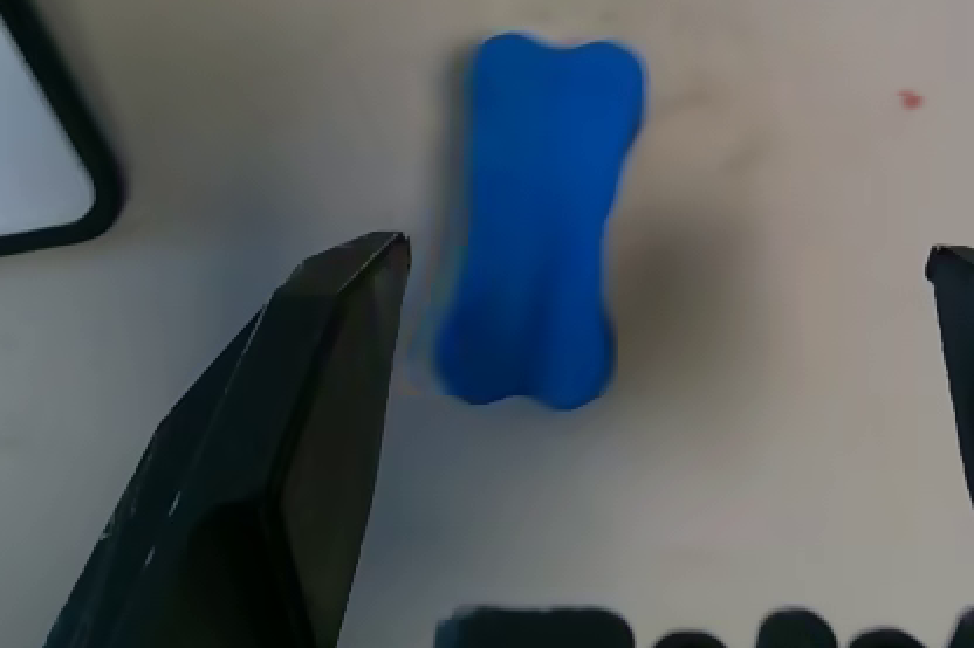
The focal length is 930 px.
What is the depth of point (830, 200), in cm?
16.5
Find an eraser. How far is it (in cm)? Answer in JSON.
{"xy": [537, 223], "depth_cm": 16.4}
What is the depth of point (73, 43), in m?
0.179
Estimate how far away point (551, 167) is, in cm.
16.5
